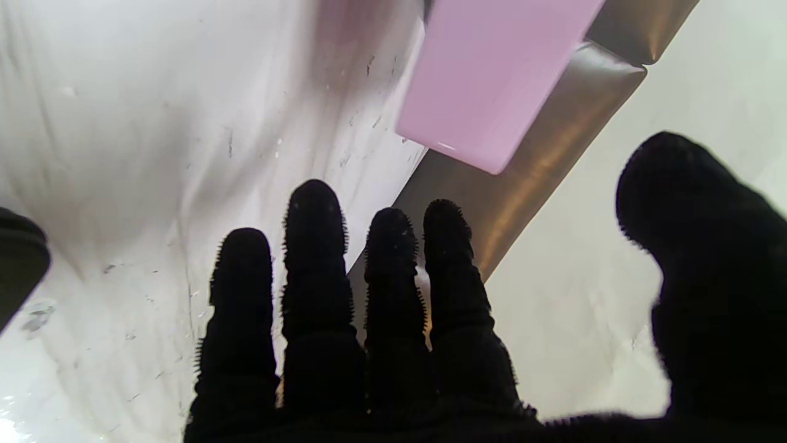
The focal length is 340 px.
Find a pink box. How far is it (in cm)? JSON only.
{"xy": [498, 47], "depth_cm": 14.7}
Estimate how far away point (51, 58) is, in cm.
10.3
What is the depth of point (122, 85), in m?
0.124
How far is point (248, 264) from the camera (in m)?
0.099
